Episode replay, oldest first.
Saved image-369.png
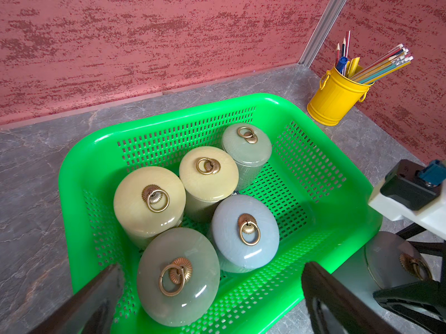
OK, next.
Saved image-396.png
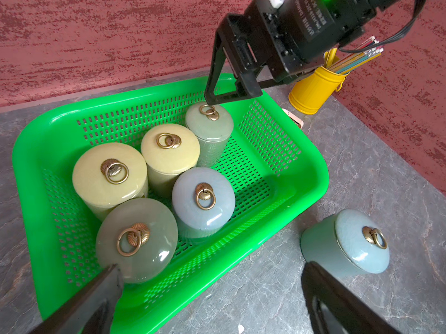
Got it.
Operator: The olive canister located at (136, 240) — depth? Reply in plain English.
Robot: In camera coordinates, the olive canister located at (136, 240) has a depth of 181 mm.
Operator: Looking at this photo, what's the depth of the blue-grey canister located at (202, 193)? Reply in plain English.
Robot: The depth of the blue-grey canister located at (202, 193) is 227 mm.
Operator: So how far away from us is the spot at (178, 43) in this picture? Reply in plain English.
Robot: The range from the camera to the spot at (178, 43) is 459 mm.
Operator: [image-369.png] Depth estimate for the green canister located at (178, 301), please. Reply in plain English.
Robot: The scene depth at the green canister located at (178, 301) is 166 mm.
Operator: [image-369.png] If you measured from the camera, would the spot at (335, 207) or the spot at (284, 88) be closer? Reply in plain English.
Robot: Of the spot at (335, 207) and the spot at (284, 88), the one in front from the camera's view is the spot at (335, 207).
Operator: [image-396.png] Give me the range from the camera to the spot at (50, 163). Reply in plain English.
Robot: The spot at (50, 163) has a depth from the camera of 221 mm.
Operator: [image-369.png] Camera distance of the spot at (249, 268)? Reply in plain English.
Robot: The distance between the lens and the spot at (249, 268) is 205 mm.
